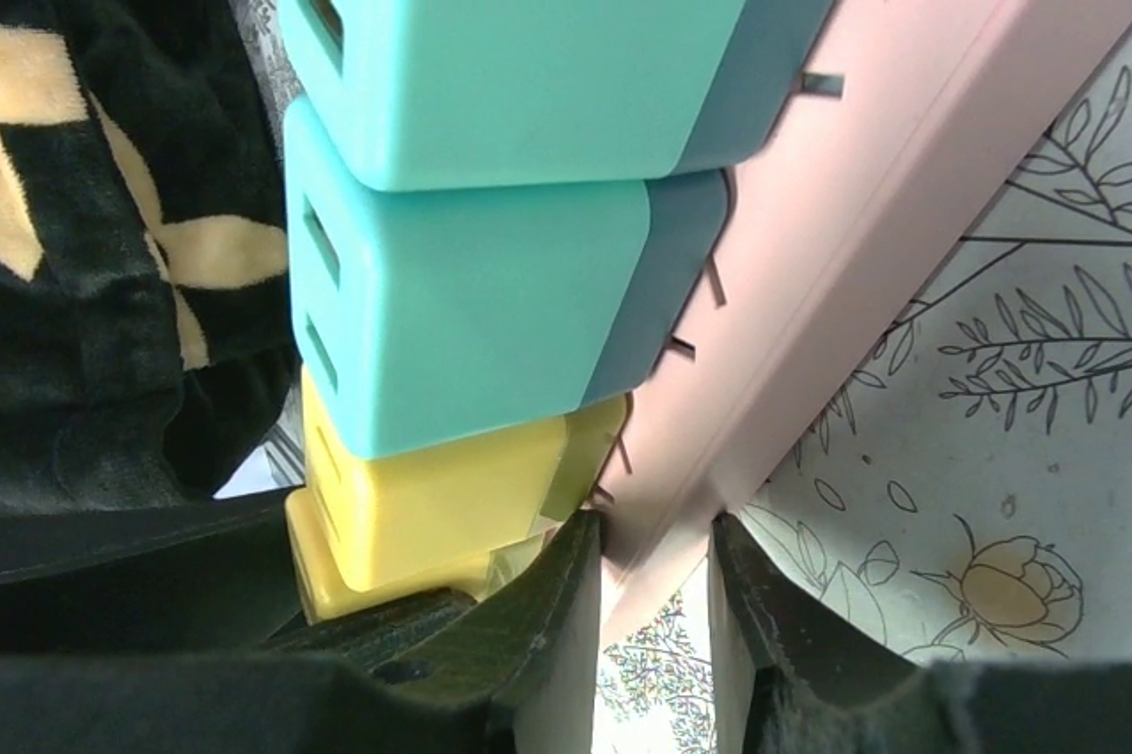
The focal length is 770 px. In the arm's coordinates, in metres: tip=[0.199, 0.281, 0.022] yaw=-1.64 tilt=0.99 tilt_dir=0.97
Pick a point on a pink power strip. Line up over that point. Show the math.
Pink power strip: at (891, 155)
Going straight down, the gripper lands at: (729, 499)
Gap right in the picture ≈ 0.050 m
Gap up in the picture ≈ 0.073 m
Picture right, in the arm's axes = (cos(yaw), sin(yaw)) = (cos(-1.64), sin(-1.64)) = (-0.069, -0.998)
Picture up, in the arm's axes = (-sin(yaw), cos(yaw)) = (0.998, -0.069)
Move = gap right · picture right + gap up · picture up = 0.050 · (-0.069, -0.998) + 0.073 · (0.998, -0.069) = (0.069, -0.055) m
Goal = tip + move = (0.199, 0.281) + (0.069, -0.055) = (0.268, 0.226) m
Length of the move = √(0.069² + (-0.055)²) = 0.088 m
Lined up before the move (within 0.02 m)? 0.088 ≥ 0.02, so no
